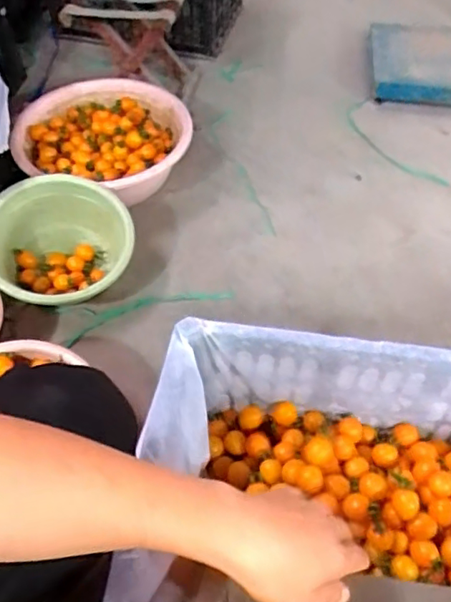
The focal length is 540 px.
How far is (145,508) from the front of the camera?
32.1cm

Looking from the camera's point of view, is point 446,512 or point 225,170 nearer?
point 446,512

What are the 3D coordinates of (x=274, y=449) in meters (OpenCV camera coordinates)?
(0.061, 0.187, 0.678)

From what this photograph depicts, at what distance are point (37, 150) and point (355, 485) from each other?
3.024 ft

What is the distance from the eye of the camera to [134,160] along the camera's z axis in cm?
112.8

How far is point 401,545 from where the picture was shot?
616 millimetres

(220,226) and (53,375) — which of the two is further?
(220,226)

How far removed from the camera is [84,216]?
1.053 meters

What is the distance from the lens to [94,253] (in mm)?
1045

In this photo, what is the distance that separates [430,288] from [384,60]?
2.213ft

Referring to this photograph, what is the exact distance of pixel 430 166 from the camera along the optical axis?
1229 millimetres

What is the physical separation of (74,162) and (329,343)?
2.400 ft

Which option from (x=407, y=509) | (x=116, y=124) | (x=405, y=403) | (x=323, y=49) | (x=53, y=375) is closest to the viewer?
(x=53, y=375)

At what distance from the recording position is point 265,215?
1.138 meters

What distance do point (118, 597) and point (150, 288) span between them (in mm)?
654

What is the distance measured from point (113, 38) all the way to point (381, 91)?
0.664 metres

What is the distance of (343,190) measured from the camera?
3.971ft

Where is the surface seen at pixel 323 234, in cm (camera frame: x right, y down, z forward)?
(20.1, -13.6, 112.9)

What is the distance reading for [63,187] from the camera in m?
1.016

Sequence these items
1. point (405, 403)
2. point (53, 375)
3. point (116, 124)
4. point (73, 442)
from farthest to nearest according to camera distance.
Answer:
point (116, 124), point (405, 403), point (53, 375), point (73, 442)

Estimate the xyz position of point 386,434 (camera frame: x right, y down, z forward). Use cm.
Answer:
(21.5, 17.9, 72.3)

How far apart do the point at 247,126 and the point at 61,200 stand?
547mm
